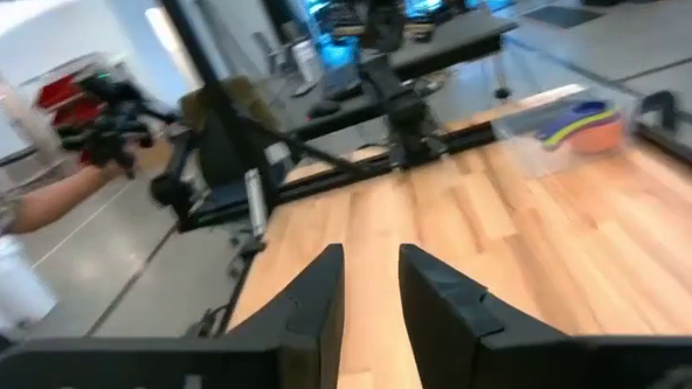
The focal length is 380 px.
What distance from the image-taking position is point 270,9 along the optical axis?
16.914 feet

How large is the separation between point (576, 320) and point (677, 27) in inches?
173.61

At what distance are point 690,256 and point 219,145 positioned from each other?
226.8cm

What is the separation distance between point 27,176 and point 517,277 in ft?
21.93

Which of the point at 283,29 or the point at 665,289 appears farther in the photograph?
the point at 283,29

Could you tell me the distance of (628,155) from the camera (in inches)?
24.71

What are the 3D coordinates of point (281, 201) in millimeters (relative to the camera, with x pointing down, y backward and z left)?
(17, -932, 160)

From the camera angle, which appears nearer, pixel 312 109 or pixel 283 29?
pixel 312 109

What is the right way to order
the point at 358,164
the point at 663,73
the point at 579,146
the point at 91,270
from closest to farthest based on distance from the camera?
the point at 579,146
the point at 358,164
the point at 663,73
the point at 91,270

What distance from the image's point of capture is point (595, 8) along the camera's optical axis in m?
4.85

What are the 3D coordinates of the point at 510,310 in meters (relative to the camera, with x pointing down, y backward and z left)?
(0.021, -0.068, -0.029)

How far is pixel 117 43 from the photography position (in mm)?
5048

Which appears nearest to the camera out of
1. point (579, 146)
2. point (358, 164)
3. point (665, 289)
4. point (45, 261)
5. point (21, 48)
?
point (665, 289)

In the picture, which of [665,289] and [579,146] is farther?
[579,146]

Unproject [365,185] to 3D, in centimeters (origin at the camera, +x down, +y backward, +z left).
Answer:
(-2.1, -85.9, -4.3)

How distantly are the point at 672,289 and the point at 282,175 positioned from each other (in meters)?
0.81

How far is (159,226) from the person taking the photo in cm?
346.8

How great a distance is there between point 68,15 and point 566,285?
20.438ft

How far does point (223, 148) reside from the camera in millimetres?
2344

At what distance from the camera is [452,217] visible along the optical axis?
2.128 ft

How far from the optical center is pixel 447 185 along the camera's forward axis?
2.438 ft

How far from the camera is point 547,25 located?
195.07 inches

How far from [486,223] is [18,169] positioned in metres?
6.62
